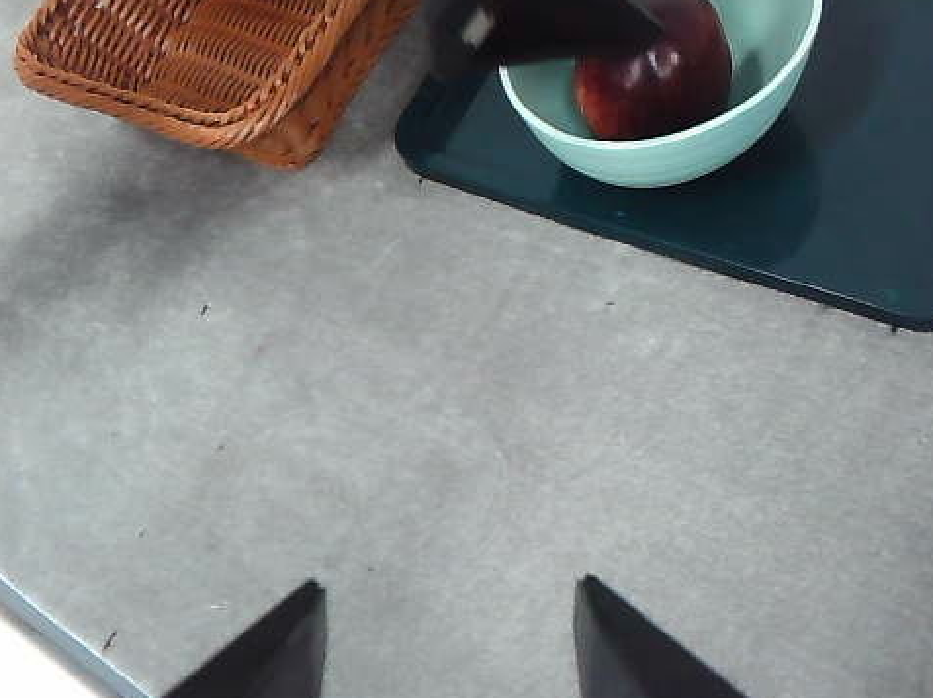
**Please report the left/right offset of the bowl at 744,30 from the gripper. In millimetres, please. Just the number. Count right as positive.**
121

**What does the arm have to do, in the gripper's frame, to bring its fingertips to the plum at 666,57 (millimetres)? Just the number. Positive means right and up and forward.**
[81, 71, 245]

**Along the direction of approach, how far does the bowl at 744,30 lie ahead of the tips (millimetres)? Just the number.**
286

